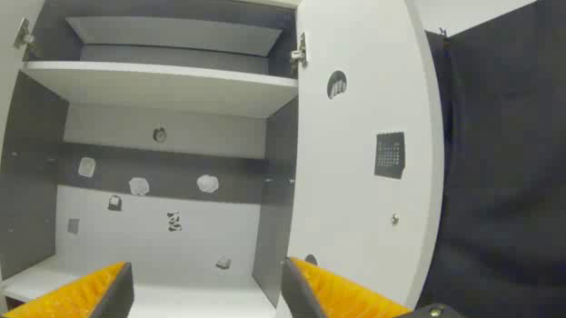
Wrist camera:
what is distance of the spot at column 433, row 206 to the camera
~19.1 centimetres.

Depth to the spot at column 418, row 273, please.
~18.6 centimetres.

what is distance of the spot at column 33, row 267 to the camera
~38.3 centimetres.

